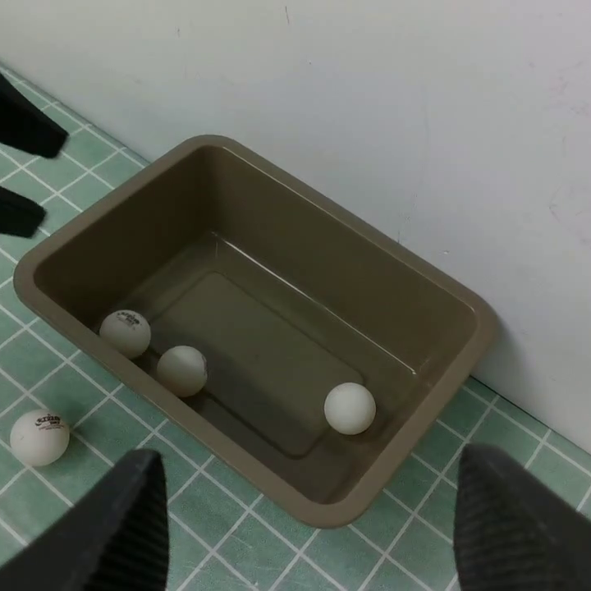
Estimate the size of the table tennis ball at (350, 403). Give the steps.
Real span ≈ 3.9 cm
Edges: (350, 382), (350, 434)
Span in pixels = 434 - 382 = 52 px
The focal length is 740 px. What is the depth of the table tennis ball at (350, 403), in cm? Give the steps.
Distance = focal length · real span / span in pixels = 740 · 3.9 / 52 = 55.5 cm
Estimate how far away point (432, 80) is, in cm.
47.5
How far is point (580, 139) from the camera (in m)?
0.438
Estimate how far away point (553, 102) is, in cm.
43.4
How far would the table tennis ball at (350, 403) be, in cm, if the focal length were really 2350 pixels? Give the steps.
Distance = focal length · real span / span in pixels = 2350 · 3.9 / 52 = 176.2 cm
